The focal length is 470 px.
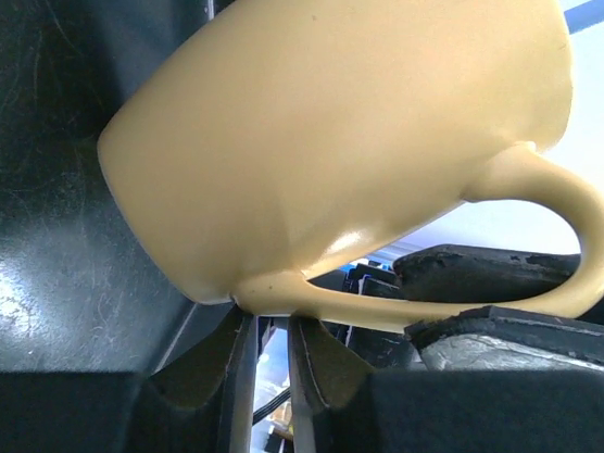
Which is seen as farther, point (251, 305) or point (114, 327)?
point (114, 327)

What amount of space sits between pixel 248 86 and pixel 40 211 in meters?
0.062

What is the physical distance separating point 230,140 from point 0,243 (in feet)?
0.189

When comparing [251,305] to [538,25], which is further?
[251,305]

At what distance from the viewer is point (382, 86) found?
0.097 meters

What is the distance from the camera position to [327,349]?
9.6 centimetres

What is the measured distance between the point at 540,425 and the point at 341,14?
0.273ft

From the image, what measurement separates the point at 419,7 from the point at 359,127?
0.026 metres

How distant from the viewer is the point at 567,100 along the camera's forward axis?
0.107 m

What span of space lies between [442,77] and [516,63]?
0.054 feet

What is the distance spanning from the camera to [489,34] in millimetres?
97

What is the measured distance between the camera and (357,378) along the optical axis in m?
0.080

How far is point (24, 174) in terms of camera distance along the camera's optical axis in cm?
10.5

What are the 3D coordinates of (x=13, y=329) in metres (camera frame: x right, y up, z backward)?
(-0.072, -0.026, -0.112)

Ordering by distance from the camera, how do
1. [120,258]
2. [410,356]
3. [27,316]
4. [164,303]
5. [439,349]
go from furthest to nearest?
[410,356] → [164,303] → [120,258] → [27,316] → [439,349]

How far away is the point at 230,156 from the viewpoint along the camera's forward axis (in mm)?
100

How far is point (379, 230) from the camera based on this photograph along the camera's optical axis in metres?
0.116

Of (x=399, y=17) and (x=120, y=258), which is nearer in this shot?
(x=399, y=17)

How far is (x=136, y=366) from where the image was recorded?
19.1cm

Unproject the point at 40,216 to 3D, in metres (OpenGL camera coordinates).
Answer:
(-0.065, 0.002, -0.113)

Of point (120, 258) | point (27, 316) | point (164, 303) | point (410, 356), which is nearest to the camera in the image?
point (27, 316)

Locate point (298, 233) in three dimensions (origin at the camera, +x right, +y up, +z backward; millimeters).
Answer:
(-1, -2, -111)

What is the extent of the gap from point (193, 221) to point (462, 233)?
647mm
